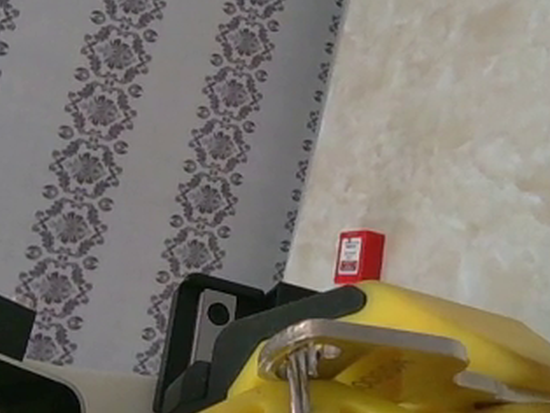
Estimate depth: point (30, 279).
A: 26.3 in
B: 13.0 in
A
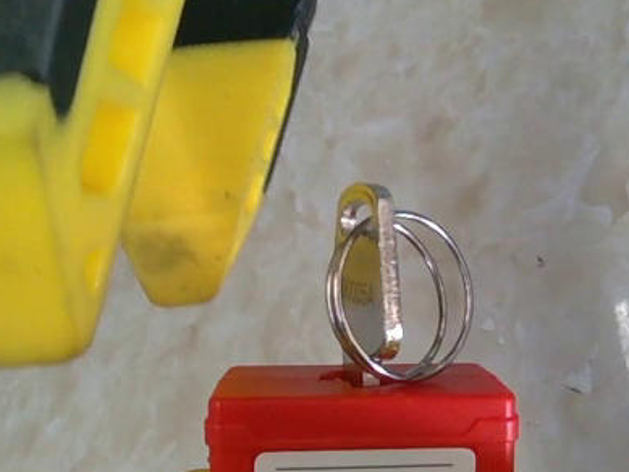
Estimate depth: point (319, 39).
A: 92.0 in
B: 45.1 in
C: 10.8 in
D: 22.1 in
D
